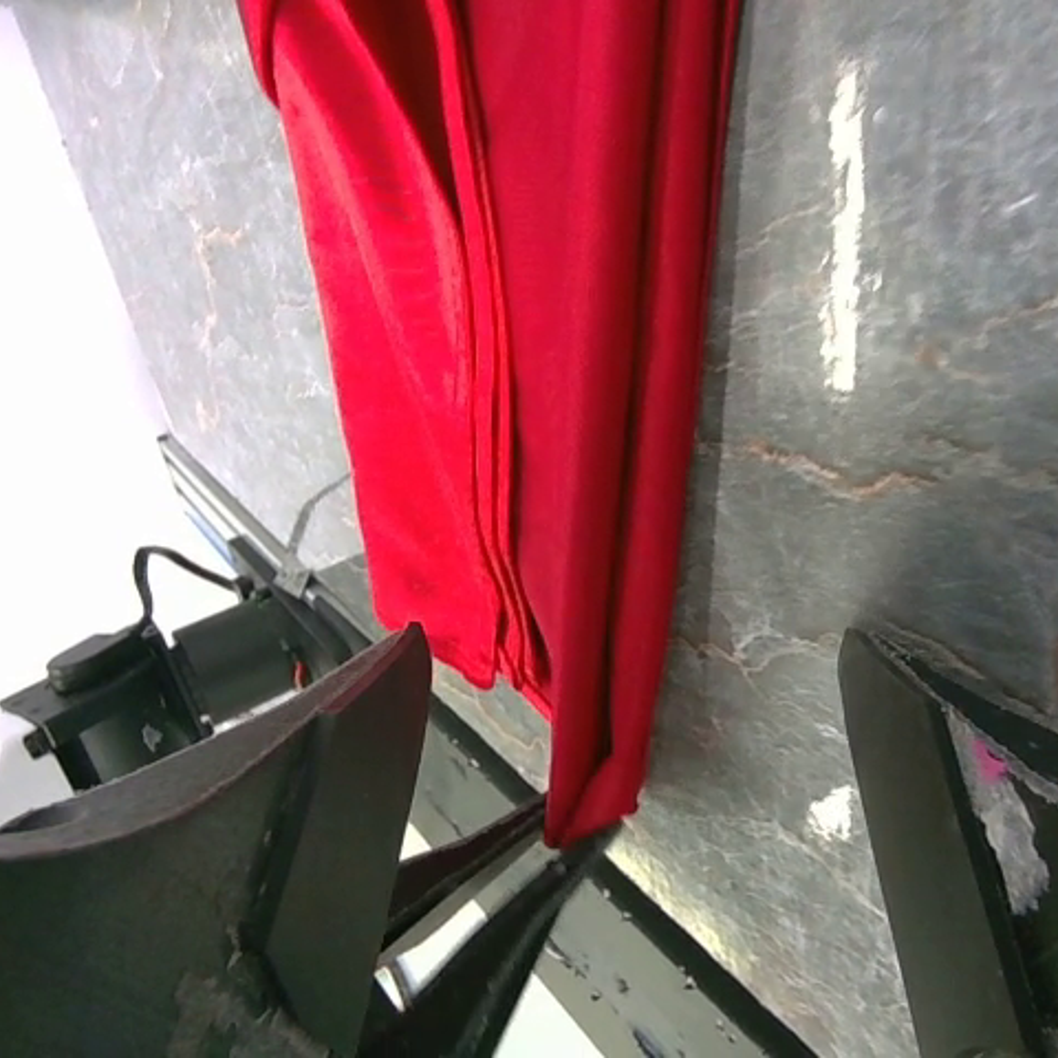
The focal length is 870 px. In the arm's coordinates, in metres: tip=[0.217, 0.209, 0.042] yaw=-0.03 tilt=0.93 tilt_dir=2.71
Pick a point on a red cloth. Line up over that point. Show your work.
Red cloth: pixel (505, 164)
Going straight down, the gripper lands at: (764, 583)
Error right in the picture ≈ -0.071 m
Error up in the picture ≈ 0.069 m
Picture right, in the arm's axes = (cos(yaw), sin(yaw)) = (cos(-0.03), sin(-0.03)) = (1.000, -0.030)
Picture up, in the arm's axes = (-sin(yaw), cos(yaw)) = (0.030, 1.000)
Move = error right × picture right + error up × picture up = -0.071 × (1.000, -0.030) + 0.069 × (0.030, 1.000) = (-0.069, 0.071) m
Goal = tip + move = (0.217, 0.209) + (-0.069, 0.071) = (0.148, 0.280) m
Length of the move = √((-0.069)² + 0.071²) = 0.099 m
Already lined up (within 0.02 m)? 0.099 ≥ 0.02, so no
